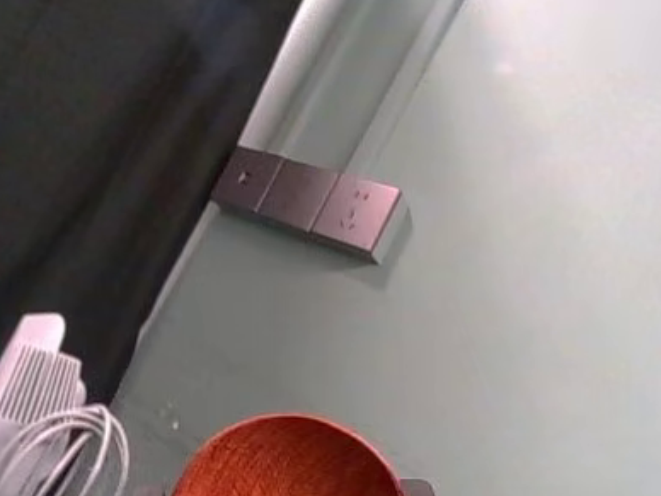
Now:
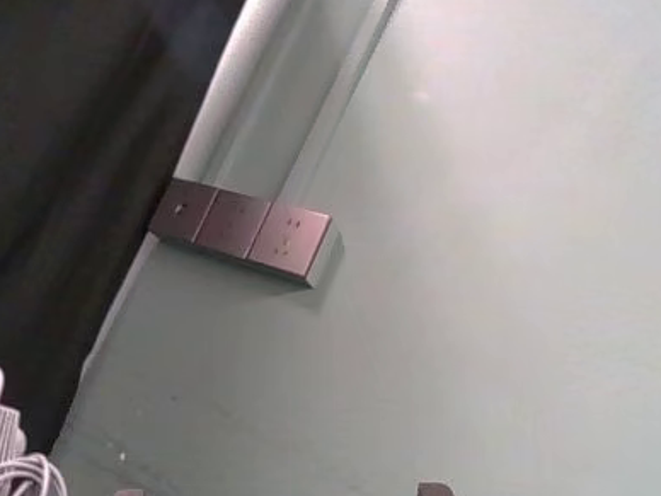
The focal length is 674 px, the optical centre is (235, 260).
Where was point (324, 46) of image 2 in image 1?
[400, 14]
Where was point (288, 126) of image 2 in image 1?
[359, 97]
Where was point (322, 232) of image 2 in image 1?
[391, 206]
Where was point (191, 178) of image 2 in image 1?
[257, 146]
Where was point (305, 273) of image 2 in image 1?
[371, 248]
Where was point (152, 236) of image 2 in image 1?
[214, 204]
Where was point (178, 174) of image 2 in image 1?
[242, 143]
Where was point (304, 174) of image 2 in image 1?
[373, 146]
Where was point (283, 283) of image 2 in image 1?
[348, 258]
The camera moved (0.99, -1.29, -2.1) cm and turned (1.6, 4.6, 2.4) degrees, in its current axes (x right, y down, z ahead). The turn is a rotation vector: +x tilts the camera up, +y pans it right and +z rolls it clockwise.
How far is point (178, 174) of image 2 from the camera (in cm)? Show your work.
Same point in image 1: (242, 143)
Lens distortion: small
Corrected for the turn = (242, 143) rotated by (-1.6, -4.6, -2.4) degrees = (183, 163)
Shift in y = 163 - 174 = -11 px
Pixels from centre = 163 - 260 = -97 px
Depth = (focal length * move down - pixels from centre * move ahead) / shift = (674 * (-1.29) - (-97) * (-2.1)) / (-11) = (-869.46 - 203.7) / (-11) = -1073.16 / (-11) = 97.6 cm
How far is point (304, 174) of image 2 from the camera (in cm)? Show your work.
Same point in image 1: (373, 146)
Lens distortion: small
Corrected for the turn = (373, 146) rotated by (-1.6, -4.6, -2.4) degrees = (313, 162)
Shift in y = 162 - 174 = -12 px
Pixels from centre = 162 - 260 = -98 px
Depth = (focal length * move down - pixels from centre * move ahead) / shift = (674 * (-1.29) - (-98) * (-2.1)) / (-12) = (-869.46 - 205.8) / (-12) = -1075.26 / (-12) = 89.6 cm
